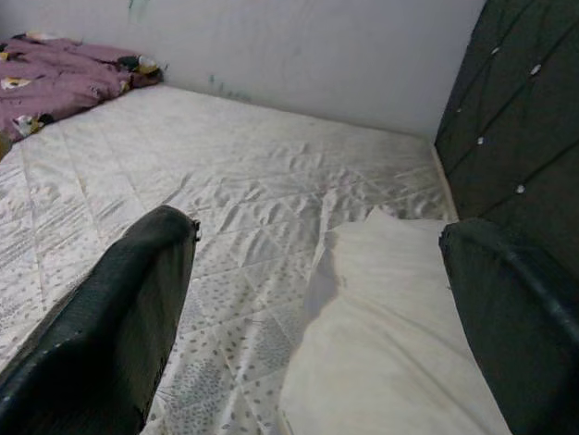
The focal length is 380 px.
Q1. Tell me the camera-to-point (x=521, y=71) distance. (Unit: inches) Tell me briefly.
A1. 29.3 in or so.

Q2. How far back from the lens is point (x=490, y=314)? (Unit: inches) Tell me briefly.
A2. 3.2 in, roughly.

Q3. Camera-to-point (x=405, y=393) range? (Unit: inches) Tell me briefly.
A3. About 12.8 in.

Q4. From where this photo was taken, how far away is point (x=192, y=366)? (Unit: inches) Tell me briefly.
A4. Around 19.6 in.

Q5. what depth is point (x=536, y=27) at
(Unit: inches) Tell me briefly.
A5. Point (x=536, y=27) sits about 28.5 in away.

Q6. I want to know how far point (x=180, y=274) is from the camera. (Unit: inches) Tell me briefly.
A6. 3.5 in or so.

